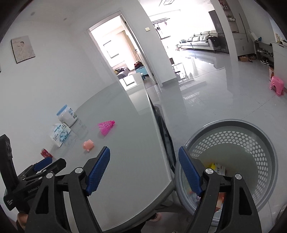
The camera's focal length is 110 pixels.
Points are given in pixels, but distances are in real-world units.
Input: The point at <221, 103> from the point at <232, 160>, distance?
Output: around 1.27 m
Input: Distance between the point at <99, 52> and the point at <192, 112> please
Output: around 2.09 m
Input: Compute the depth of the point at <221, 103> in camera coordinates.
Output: around 1.23 m
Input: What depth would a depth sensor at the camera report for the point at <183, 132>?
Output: around 1.21 m
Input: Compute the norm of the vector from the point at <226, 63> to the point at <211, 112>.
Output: around 2.10 m
